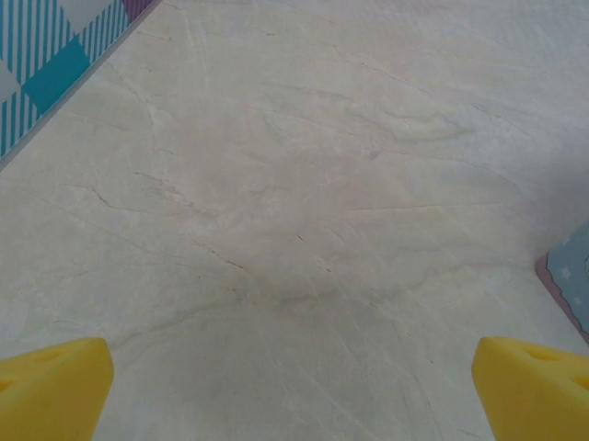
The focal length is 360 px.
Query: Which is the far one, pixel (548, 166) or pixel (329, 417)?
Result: pixel (548, 166)
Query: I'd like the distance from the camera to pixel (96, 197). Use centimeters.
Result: 24.7 cm
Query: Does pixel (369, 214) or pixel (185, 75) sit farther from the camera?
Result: pixel (185, 75)
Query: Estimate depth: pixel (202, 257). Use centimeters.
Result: 22.1 cm
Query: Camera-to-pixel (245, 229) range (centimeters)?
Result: 23.2 cm
